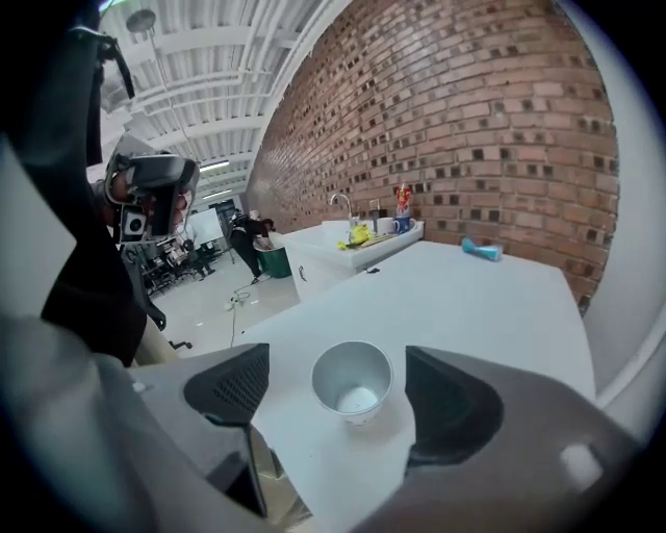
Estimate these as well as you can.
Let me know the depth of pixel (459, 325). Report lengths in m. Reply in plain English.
From the lens, pixel (459, 325) is about 0.240m away.
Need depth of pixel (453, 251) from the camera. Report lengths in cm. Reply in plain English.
Pixel (453, 251) is at a depth of 52.7cm.
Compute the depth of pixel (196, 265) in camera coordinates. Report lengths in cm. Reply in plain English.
Along the camera's viewing axis, pixel (196, 265) is 322.3cm out.
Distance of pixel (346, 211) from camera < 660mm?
No.
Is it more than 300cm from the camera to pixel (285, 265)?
No.
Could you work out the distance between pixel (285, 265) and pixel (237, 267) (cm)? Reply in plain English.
Between pixel (285, 265) and pixel (237, 267), the distance is 176.4cm.
